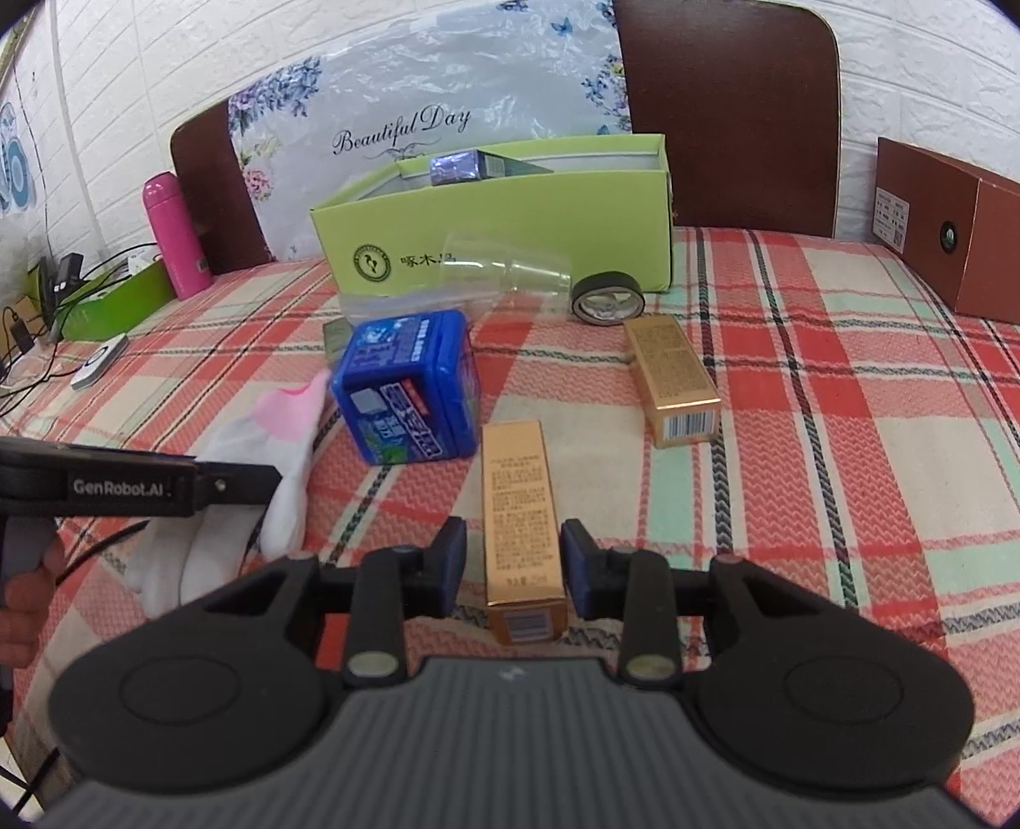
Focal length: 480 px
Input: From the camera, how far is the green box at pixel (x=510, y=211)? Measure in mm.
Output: It's 297 millimetres away.
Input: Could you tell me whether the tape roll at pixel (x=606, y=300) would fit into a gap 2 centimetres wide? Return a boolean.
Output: False
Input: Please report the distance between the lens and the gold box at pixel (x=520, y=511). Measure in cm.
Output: Roughly 13.5 centimetres from the viewpoint.
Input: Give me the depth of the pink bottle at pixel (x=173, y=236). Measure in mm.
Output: Looks like 520 millimetres.
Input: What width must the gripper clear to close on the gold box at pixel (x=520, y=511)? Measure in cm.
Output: Roughly 2.1 centimetres.
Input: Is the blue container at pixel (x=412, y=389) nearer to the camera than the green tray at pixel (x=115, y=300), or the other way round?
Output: The blue container.
